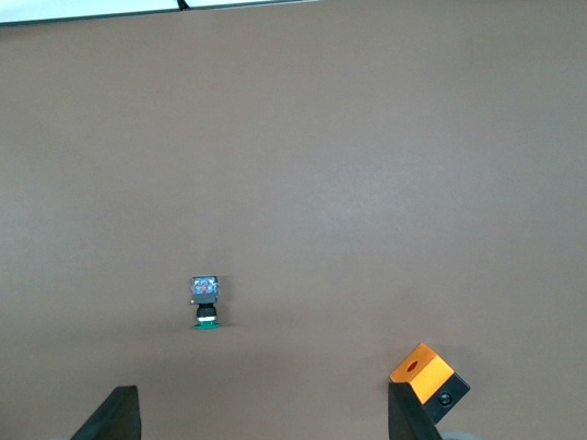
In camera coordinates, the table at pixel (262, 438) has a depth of 0.628 metres.
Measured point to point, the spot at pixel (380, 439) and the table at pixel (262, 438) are 0.179 metres apart.
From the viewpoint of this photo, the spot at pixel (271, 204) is 0.646 metres away.
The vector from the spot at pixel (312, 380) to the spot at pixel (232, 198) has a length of 0.303 metres.
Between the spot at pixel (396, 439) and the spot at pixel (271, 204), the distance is 0.523 metres.
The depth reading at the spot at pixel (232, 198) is 0.648 metres.
